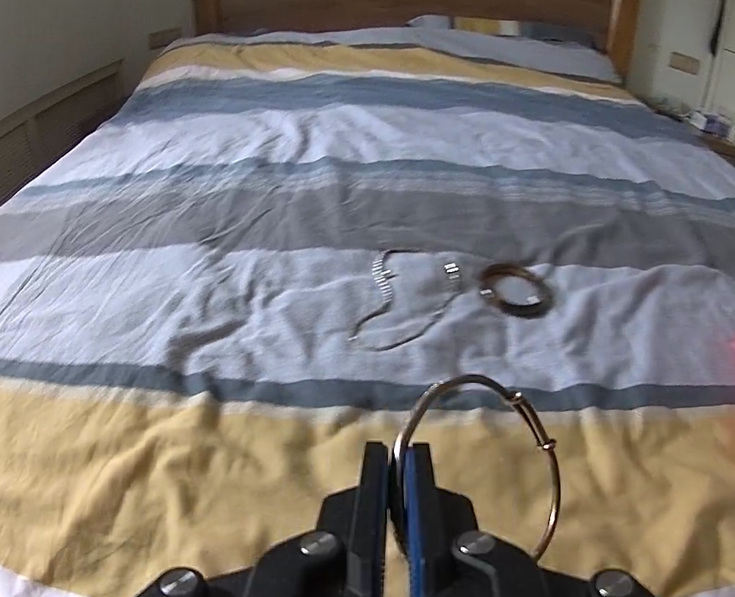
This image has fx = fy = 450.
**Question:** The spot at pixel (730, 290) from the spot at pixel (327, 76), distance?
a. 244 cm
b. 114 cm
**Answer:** b

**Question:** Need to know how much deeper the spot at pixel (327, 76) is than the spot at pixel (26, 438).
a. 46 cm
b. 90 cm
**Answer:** b

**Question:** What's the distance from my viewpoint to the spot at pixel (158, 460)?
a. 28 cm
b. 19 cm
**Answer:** a

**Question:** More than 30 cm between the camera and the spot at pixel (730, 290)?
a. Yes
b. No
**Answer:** a

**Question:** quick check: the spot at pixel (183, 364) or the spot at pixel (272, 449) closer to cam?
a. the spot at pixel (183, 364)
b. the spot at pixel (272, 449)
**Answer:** b

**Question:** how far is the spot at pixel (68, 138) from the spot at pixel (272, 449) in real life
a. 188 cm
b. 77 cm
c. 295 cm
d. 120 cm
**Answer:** a

